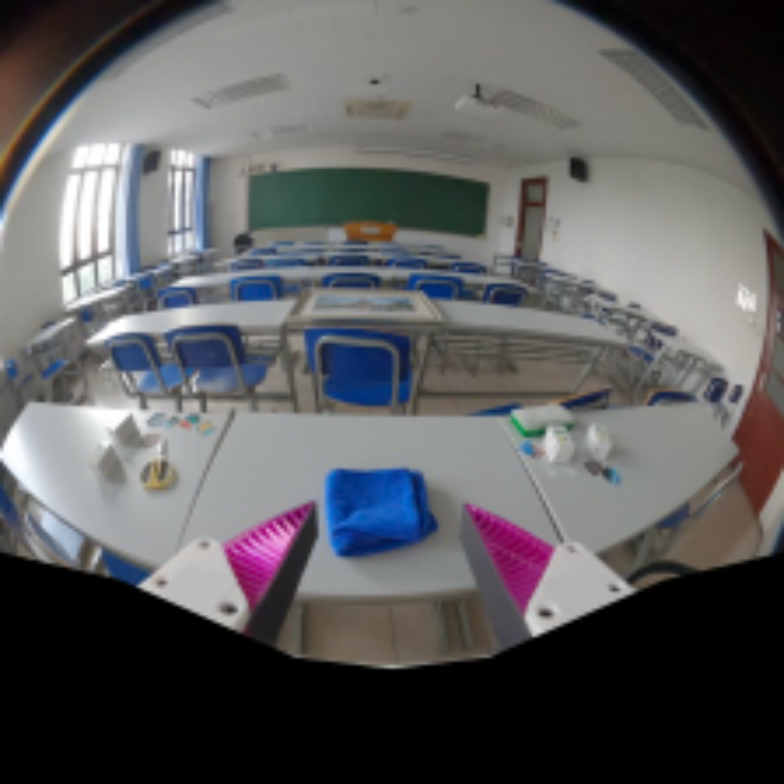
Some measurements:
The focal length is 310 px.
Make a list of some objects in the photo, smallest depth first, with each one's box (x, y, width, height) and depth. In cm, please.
1. white card stand: [140, 539, 112, 91]; 6.5 cm
2. white card stand: [525, 542, 109, 95]; 6.9 cm
3. blue towel: [326, 469, 112, 87]; 42.4 cm
4. blue chair: [550, 388, 62, 25]; 75.9 cm
5. blue chair: [304, 329, 109, 84]; 110.7 cm
6. blue chair: [164, 326, 106, 87]; 114.1 cm
7. framed picture: [294, 287, 150, 35]; 136.0 cm
8. blue chair: [158, 287, 42, 21]; 171.4 cm
9. blue chair: [231, 276, 53, 25]; 190.3 cm
10. blue chair: [406, 273, 56, 28]; 205.7 cm
11. blue chair: [483, 284, 45, 24]; 212.1 cm
12. black wall speaker: [570, 158, 18, 24]; 329.6 cm
13. green chalkboard: [248, 168, 242, 70]; 569.8 cm

